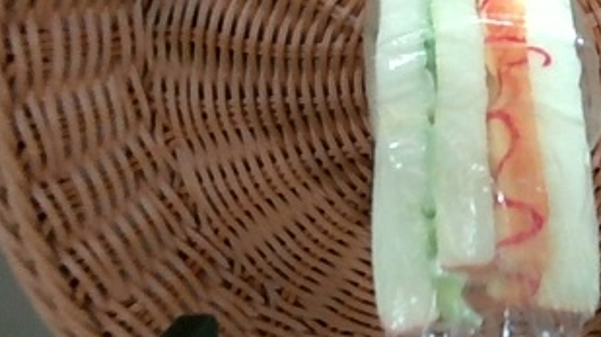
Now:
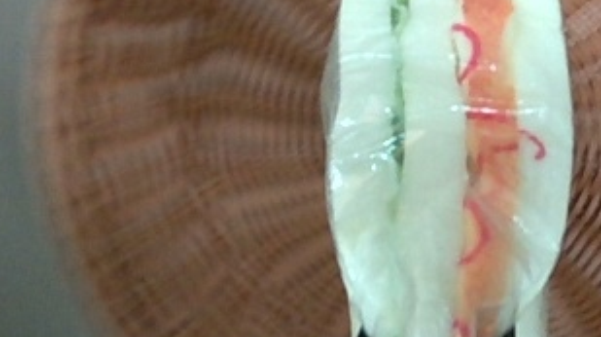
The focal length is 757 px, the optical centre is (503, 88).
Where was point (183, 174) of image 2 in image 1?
[134, 124]
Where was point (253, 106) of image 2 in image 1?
[219, 46]
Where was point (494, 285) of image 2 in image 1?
moved
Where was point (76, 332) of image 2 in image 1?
out of view
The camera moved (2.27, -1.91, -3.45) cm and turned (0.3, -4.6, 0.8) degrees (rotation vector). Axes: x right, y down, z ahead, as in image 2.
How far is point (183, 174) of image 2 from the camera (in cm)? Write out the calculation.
Match in image 1: (134, 124)
Lens distortion: small
Without the rotation = (134, 124) rotated by (-0.3, 4.6, -0.8) degrees = (207, 131)
Shift in y = 131 - 174 = -43 px
Pixels from centre = 131 - 88 = 43 px
Depth = (focal length * move down - pixels from centre * move ahead) / shift = (757 * (-1.91) - 43 * (-3.45)) / (-43) = (-1445.87 - (-148.35)) / (-43) = -1297.52 / (-43) = 30.2 cm
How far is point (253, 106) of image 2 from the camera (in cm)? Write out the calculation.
Match in image 1: (219, 46)
Lens distortion: small
Without the rotation = (219, 46) rotated by (-0.3, 4.6, -0.8) degrees = (286, 54)
Shift in y = 54 - 106 = -52 px
Pixels from centre = 54 - 88 = -34 px
Depth = (focal length * move down - pixels from centre * move ahead) / shift = (757 * (-1.91) - (-34) * (-3.45)) / (-52) = (-1445.87 - 117.3) / (-52) = -1563.17 / (-52) = 30.1 cm
